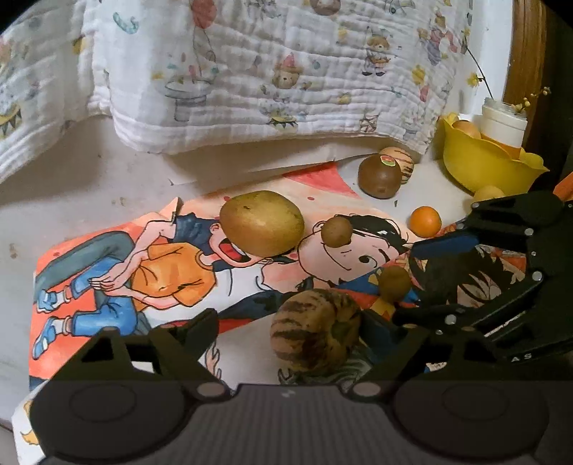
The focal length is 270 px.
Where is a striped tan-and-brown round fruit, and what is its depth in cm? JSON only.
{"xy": [315, 327], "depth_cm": 12.7}
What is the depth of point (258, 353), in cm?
15.9
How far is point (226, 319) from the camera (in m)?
0.177
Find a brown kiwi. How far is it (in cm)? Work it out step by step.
Location: (337, 230)
Edges: (321, 236), (352, 227)
Apparent span = sqrt((352 - 321)^2 + (236 - 227)^2) = 32 px
Physical span ≈ 3.0 cm
Distance = focal length * physical span / apparent span = 270 * 3.0 / 32 = 25.3 cm
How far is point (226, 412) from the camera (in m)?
0.049
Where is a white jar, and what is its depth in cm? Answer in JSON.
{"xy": [502, 126], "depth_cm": 27.0}
